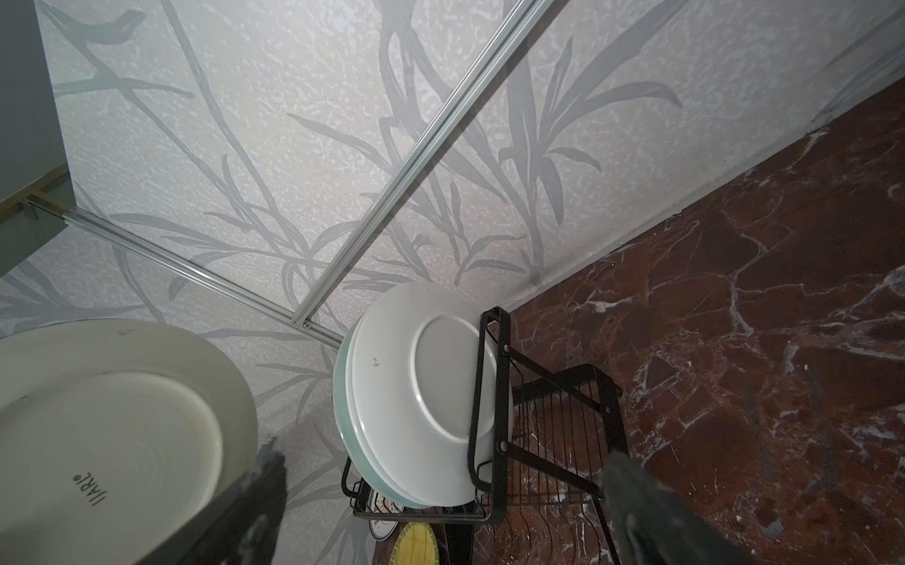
- Give the distance from the end effector fingertips to the white plate near (413, 354). Tell me briefly.
- Roughly 182 mm.
